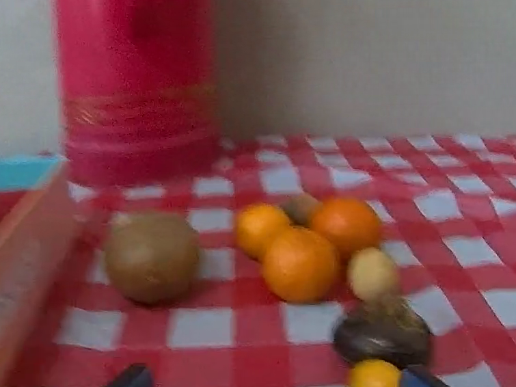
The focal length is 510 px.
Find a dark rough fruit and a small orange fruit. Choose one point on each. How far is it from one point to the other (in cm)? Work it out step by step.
Dark rough fruit: pixel (385, 328), depth ≈ 20.4 cm
Small orange fruit: pixel (301, 267), depth ≈ 24.9 cm
Difference in the image plane ≈ 4.0 cm
Depth difference = 24.9 − 20.4 = 4.5 cm
Total distance = √(difference in the image plane² + depth difference²) = √(4.0² + 4.5²) = 6.0 cm
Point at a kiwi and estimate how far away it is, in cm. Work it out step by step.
Location: (153, 251)
Edge pixels: (104, 258), (199, 258)
Span in the image = 199 − 104 = 95 px
Real span ≈ 4.9 cm
Depth = focal length × real span / span in the image = 510 × 4.9 / 95 = 26.3 cm
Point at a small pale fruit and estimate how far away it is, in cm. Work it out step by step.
Location: (373, 273)
Edge pixels: (348, 282), (396, 266)
Span in the image = √((396 − 348)² + (282 − 266)²) = 51 px
Real span ≈ 2.6 cm
Depth = focal length × real span / span in the image = 510 × 2.6 / 51 = 26.0 cm
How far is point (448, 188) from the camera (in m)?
0.41
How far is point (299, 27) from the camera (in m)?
0.51
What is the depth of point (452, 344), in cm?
22.6
